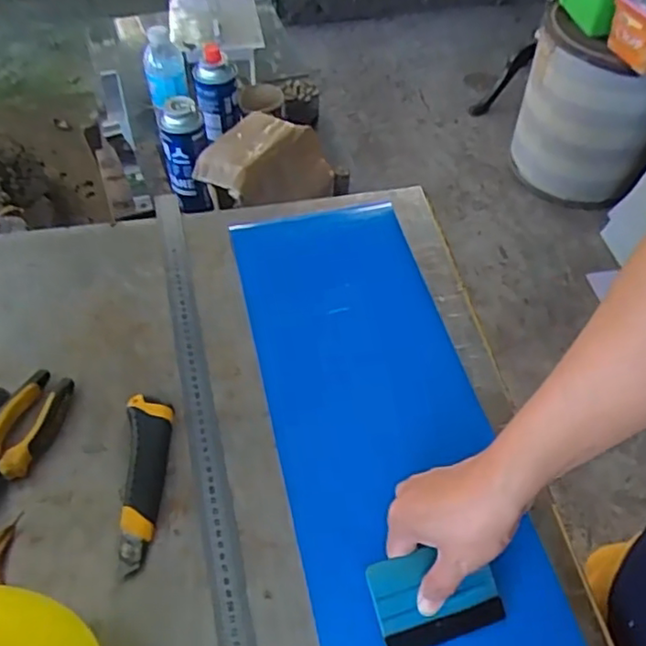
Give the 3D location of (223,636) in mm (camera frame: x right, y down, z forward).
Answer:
(-77, 242, 499)

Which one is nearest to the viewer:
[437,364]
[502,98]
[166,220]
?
[437,364]

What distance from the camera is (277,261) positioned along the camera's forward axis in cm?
74.7

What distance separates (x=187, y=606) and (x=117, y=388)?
0.710ft

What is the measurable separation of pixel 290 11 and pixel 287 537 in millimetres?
2244

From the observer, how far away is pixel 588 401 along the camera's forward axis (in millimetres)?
405

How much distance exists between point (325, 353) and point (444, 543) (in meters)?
0.265

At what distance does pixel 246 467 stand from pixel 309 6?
7.343ft

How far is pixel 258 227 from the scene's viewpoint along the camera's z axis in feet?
2.541

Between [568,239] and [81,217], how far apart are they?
4.387 ft

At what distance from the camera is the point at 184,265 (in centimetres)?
72.0

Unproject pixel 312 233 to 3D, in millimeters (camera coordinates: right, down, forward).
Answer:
(-13, -107, 779)

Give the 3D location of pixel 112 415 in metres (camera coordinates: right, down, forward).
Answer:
(-0.199, 0.088, 0.612)

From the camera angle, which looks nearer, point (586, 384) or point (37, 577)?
point (586, 384)

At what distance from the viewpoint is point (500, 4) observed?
2546mm

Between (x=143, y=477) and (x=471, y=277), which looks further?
(x=471, y=277)

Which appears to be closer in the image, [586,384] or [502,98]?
[586,384]

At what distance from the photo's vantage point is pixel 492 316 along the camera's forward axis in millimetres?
1604

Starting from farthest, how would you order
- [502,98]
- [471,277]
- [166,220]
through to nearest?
1. [502,98]
2. [471,277]
3. [166,220]

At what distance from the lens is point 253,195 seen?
90.1cm

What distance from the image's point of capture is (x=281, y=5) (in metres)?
2.346

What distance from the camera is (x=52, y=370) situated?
628mm

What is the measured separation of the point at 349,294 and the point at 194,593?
34.4 cm
